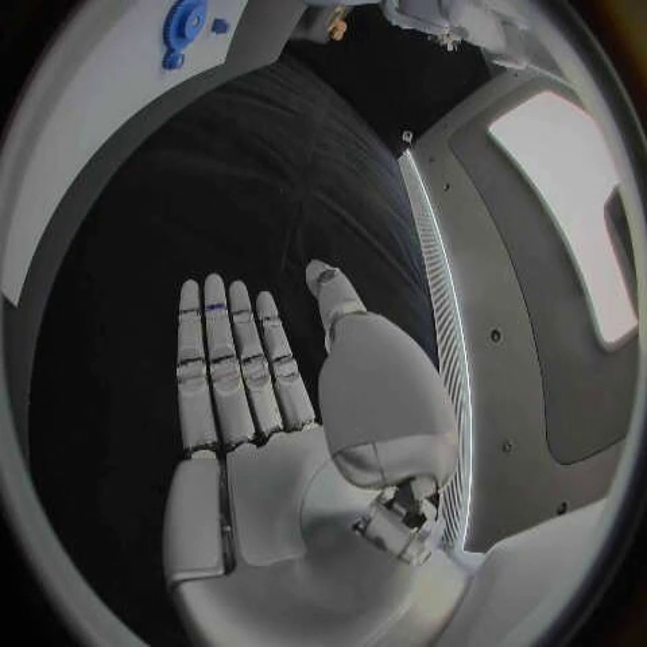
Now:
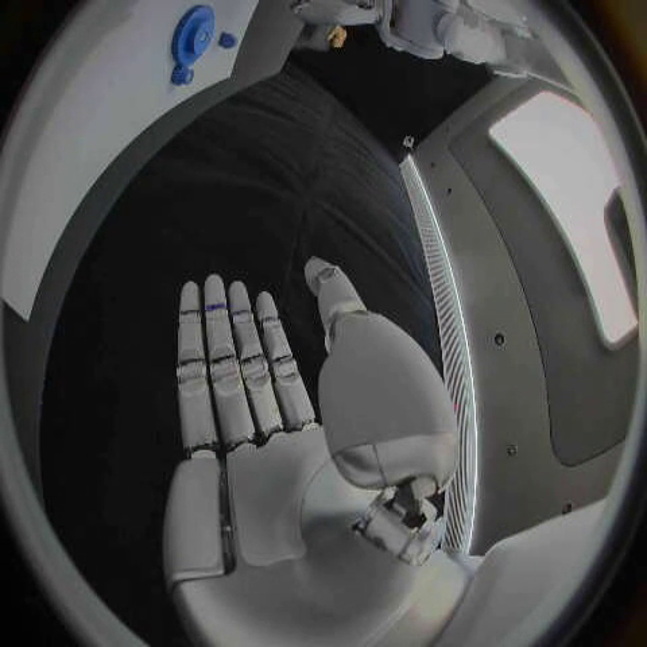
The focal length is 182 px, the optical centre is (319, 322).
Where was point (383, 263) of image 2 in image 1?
[380, 259]
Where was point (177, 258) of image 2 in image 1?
[170, 250]
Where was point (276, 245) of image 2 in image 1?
[272, 239]
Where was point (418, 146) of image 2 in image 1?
[417, 141]
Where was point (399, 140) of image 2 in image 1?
[398, 135]
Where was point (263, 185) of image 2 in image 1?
[259, 177]
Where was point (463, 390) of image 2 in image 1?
[459, 387]
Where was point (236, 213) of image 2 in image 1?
[231, 206]
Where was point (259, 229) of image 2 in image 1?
[254, 222]
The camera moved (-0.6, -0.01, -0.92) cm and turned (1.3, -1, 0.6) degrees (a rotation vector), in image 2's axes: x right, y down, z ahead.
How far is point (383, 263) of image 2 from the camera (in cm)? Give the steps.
Match in image 1: (380, 259)
Lens distortion: too large to triangulate
Depth by eye ≈ 111.5 cm
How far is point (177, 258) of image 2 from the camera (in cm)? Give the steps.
Match in image 1: (170, 250)
Lens distortion: too large to triangulate
Depth by eye ≈ 47.4 cm
